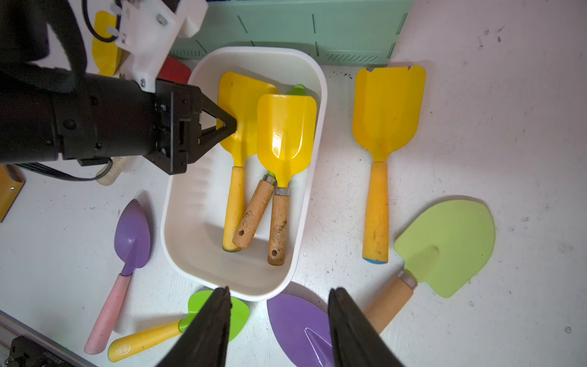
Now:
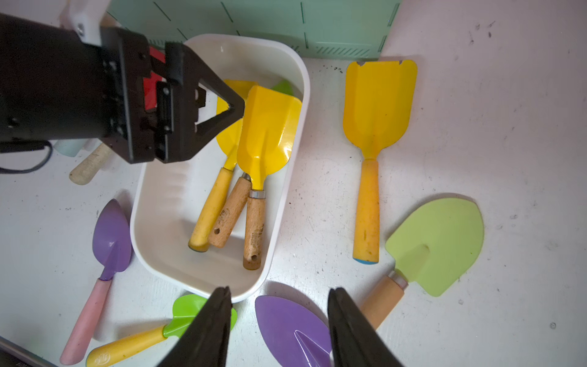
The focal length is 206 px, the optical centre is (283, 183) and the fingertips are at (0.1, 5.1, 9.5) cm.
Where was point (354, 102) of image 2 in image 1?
[364, 107]
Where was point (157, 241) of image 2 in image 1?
[184, 244]
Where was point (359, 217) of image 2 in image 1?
[368, 218]
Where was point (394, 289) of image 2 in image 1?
[403, 289]
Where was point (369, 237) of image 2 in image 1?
[378, 238]
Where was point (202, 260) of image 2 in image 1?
[228, 262]
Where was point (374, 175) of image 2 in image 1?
[384, 177]
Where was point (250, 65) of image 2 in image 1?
[265, 72]
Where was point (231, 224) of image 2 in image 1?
[255, 225]
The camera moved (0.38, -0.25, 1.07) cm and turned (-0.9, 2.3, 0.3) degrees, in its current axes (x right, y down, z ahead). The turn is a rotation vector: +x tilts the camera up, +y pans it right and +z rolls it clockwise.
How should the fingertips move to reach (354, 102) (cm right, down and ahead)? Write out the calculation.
In image 1: (364, 107)
Lens distortion: small
Without the rotation = (364, 107) rotated by (0.9, -2.3, -0.3) degrees = (355, 104)
Parallax in y = 104 - 102 = 2 px, too small to triangulate
Depth by eye ≈ 24.3 cm
Right of the camera ≈ 8.4 cm
Down from the camera ≈ -8.9 cm
From the fingertips = (right, down, depth) - fingertips = (8.4, -8.9, 24.3) - (0.1, 5.1, 9.5) = (8.3, -14.0, 14.8) cm
Would closing now pinch that exact spot? no
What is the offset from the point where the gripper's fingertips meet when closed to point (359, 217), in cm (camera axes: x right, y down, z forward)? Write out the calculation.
In image 1: (368, 218)
Lens distortion: small
Without the rotation = (368, 218) rotated by (0.9, -2.3, -0.3) degrees = (358, 214)
Parallax in y = 214 - 217 = -3 px, too small to triangulate
Depth by eye ≈ 22.7 cm
Right of the camera ≈ 8.3 cm
Down from the camera ≈ 3.5 cm
From the fingertips = (right, down, depth) - fingertips = (8.3, 3.5, 22.7) - (0.1, 5.1, 9.5) = (8.2, -1.6, 13.2) cm
Would closing now pinch that exact spot? no
